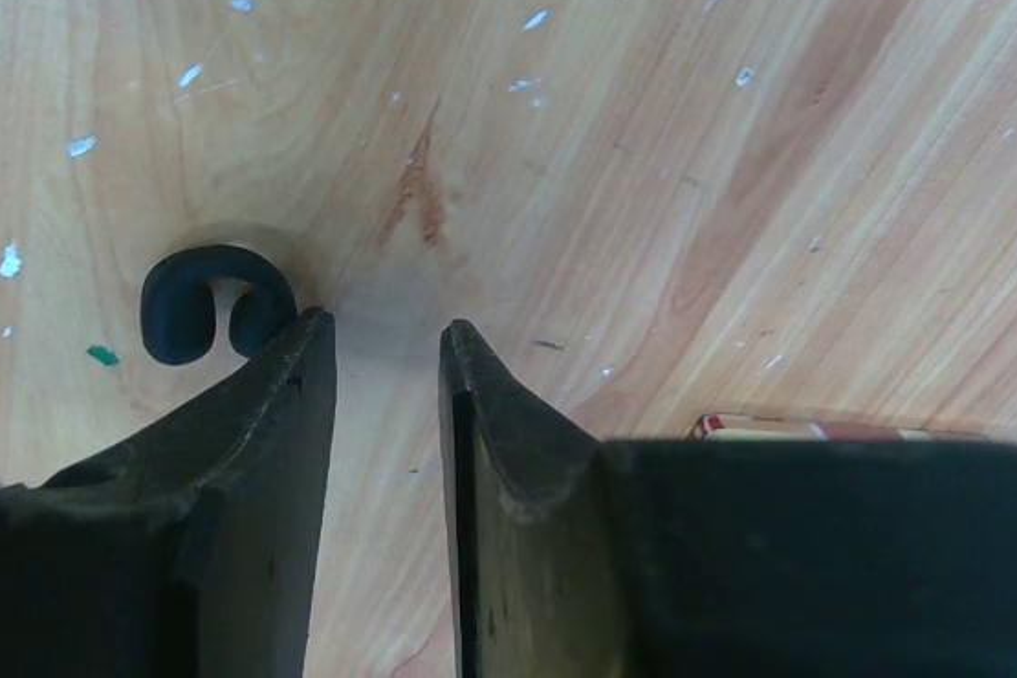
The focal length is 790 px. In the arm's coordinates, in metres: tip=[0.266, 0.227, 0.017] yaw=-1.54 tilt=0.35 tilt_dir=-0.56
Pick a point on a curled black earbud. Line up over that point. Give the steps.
Curled black earbud: at (191, 295)
Spot straight below the gripper: (380, 314)
Offset right in the picture ~ -0.034 m
Offset up in the picture ~ 0.013 m
Picture right, in the arm's axes = (cos(yaw), sin(yaw)) = (cos(-1.54), sin(-1.54)) = (0.031, -1.000)
Picture up, in the arm's axes = (-sin(yaw), cos(yaw)) = (1.000, 0.031)
Move = offset right * picture right + offset up * picture up = -0.034 * (0.031, -1.000) + 0.013 * (1.000, 0.031) = (0.012, 0.034) m
New position = tip + move = (0.266, 0.227) + (0.012, 0.034) = (0.278, 0.261) m
Length of the move = sqrt(0.012**2 + 0.034**2) = 0.036 m
Lined up before moving (within 0.02 m)? 0.036 >= 0.02, so no
